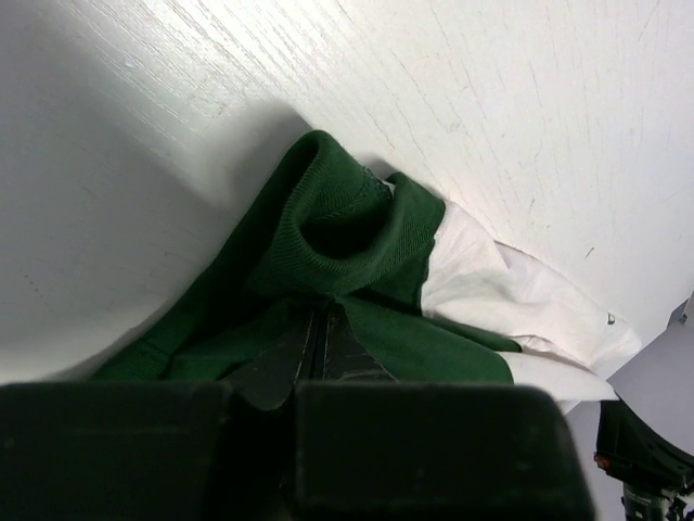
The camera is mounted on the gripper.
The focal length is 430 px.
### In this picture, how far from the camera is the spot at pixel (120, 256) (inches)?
5 in

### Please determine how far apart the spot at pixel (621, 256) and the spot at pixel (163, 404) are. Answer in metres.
0.42 m

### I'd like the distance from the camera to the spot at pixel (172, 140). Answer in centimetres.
12 cm

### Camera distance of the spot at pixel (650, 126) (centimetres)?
24 cm

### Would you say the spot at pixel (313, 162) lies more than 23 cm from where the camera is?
nope

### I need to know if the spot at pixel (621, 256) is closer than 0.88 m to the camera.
yep

